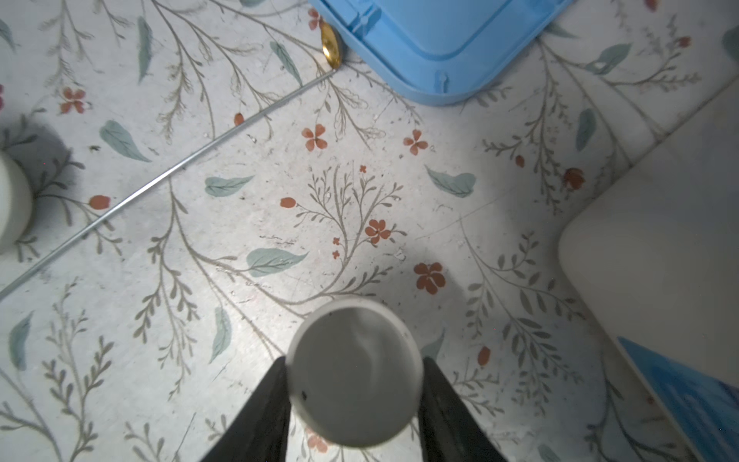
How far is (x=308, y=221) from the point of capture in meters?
0.139

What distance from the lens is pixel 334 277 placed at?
138 millimetres

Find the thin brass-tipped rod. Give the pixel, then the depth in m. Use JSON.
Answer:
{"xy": [171, 171], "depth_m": 0.135}

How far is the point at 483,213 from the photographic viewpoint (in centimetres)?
13.9

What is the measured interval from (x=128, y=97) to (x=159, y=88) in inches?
0.68

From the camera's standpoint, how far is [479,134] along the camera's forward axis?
141mm

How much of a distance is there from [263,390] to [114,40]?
187 mm

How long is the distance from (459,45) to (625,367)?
18.2 centimetres

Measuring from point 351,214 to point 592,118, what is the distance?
0.463 ft

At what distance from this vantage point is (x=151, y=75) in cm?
14.1

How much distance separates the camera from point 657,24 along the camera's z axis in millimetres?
144

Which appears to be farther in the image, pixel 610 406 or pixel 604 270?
pixel 610 406

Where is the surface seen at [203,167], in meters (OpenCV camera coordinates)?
(-0.082, -0.029, 0.139)

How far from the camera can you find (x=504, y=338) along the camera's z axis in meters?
0.137

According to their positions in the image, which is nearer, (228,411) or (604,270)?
(604,270)

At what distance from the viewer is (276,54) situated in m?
0.142

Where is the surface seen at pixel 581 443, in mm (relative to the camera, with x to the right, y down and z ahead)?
(118, 107, 135)

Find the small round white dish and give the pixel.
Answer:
(356,384)
